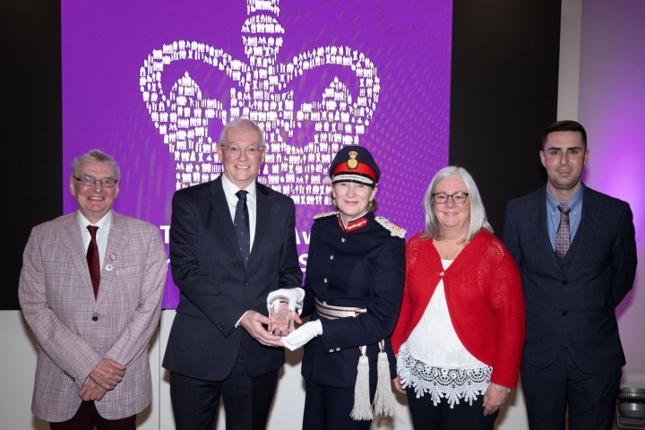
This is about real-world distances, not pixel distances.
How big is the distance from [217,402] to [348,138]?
1.97 m

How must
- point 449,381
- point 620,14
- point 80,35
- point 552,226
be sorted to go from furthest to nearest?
point 620,14, point 80,35, point 552,226, point 449,381

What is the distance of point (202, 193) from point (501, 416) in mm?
2902

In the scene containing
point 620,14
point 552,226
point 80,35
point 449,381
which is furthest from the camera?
point 620,14

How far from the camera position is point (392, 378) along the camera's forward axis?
7.79 feet

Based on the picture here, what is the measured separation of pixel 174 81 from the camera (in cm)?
346

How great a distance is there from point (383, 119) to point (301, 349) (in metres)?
1.77

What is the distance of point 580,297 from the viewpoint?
8.29 ft

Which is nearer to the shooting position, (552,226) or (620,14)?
(552,226)

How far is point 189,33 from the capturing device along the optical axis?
11.3 ft

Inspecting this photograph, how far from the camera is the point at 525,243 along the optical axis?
2641 millimetres

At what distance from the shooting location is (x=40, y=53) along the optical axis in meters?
3.35

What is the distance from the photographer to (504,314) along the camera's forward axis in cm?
224

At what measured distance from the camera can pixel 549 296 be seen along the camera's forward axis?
101 inches

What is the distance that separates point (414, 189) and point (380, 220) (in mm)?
1394

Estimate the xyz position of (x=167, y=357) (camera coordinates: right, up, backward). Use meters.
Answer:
(-0.70, -0.65, -2.34)

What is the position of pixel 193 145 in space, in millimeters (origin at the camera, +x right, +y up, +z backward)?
(-875, 469, -3490)

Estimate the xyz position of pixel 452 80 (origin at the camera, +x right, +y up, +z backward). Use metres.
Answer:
(0.91, 0.95, -3.62)

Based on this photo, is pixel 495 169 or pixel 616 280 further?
pixel 495 169

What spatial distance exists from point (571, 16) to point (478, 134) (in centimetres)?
113

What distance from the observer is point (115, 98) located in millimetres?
3422

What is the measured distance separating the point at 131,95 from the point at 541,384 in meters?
3.01

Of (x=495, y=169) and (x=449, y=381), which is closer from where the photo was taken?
(x=449, y=381)
